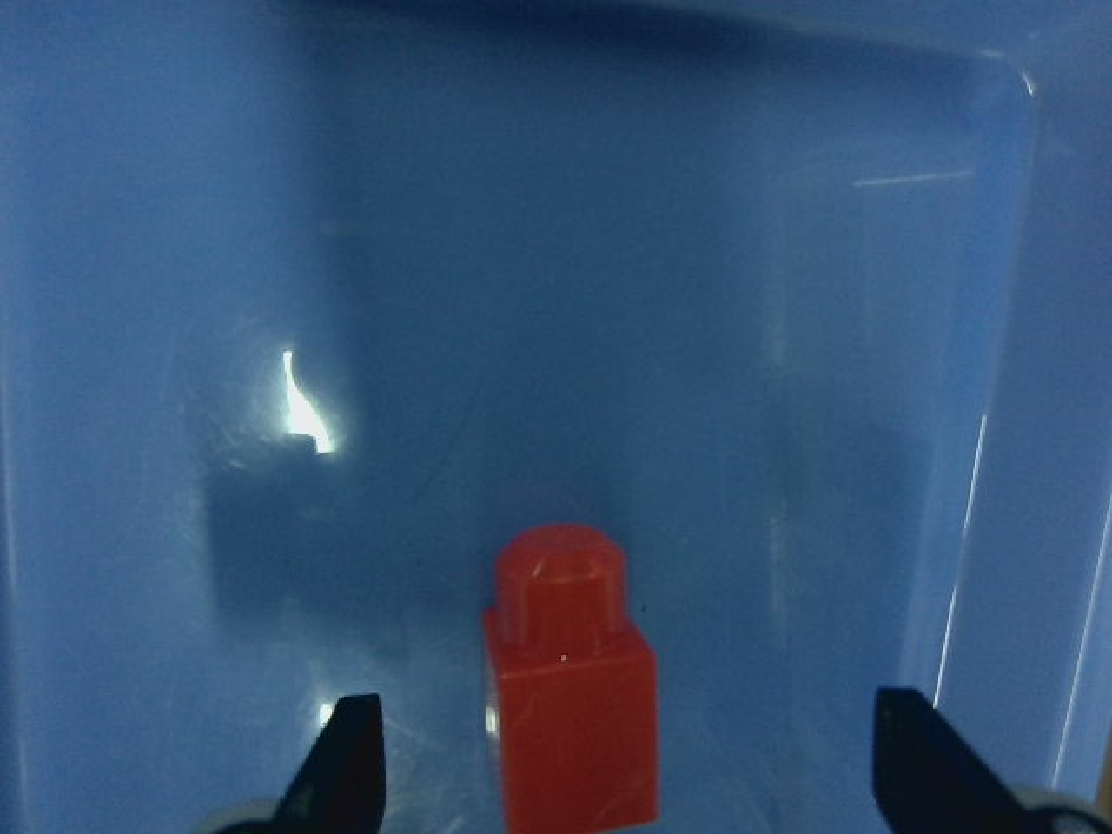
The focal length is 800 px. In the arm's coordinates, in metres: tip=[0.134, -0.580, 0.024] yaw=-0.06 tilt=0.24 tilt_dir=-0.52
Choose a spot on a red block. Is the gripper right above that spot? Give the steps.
Red block: pixel (574, 702)
Spot straight below the gripper: (622, 708)
Error right in the picture ≈ -0.011 m
Error up in the picture ≈ 0.005 m
Picture right, in the arm's axes = (cos(yaw), sin(yaw)) = (cos(-0.06), sin(-0.06)) = (0.998, -0.060)
Picture up, in the arm's axes = (-sin(yaw), cos(yaw)) = (0.060, 0.998)
Move = error right * picture right + error up * picture up = -0.011 * (0.998, -0.060) + 0.005 * (0.060, 0.998) = (-0.011, 0.006) m
Target = tip + move = (0.134, -0.580) + (-0.011, 0.006) = (0.123, -0.574) m
Distance to move = sqrt((-0.011)^2 + 0.006^2) = 0.013 m
Lined up (within 0.02 m)? 0.013 < 0.02, so yes
